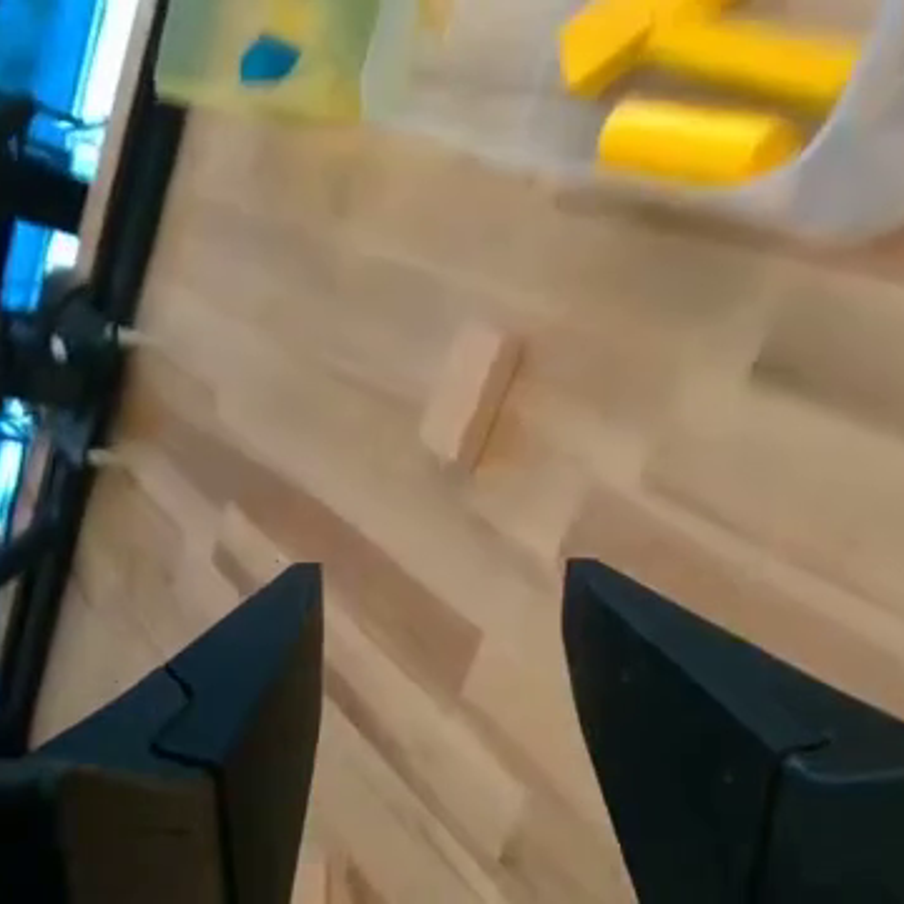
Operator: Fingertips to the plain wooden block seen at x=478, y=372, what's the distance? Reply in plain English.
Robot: The fingertips are 253 mm from the plain wooden block seen at x=478, y=372.
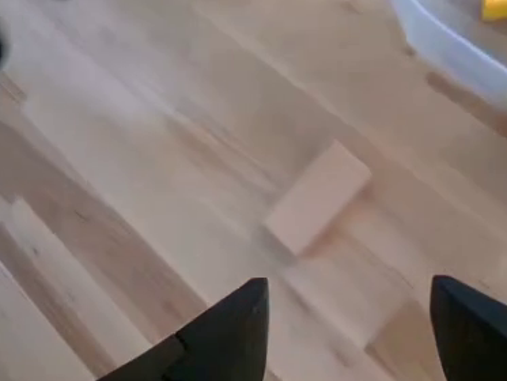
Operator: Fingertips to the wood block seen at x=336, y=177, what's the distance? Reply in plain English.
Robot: The fingertips are 137 mm from the wood block seen at x=336, y=177.
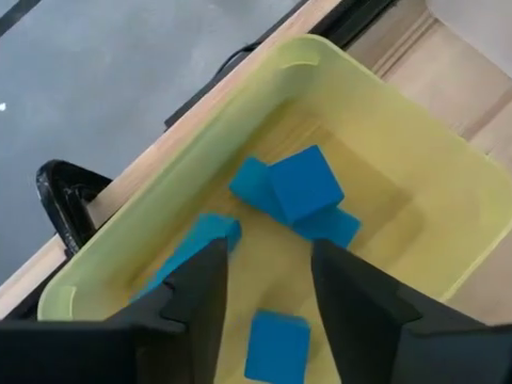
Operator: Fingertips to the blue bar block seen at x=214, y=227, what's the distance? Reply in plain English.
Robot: The fingertips are 89 mm from the blue bar block seen at x=214, y=227.
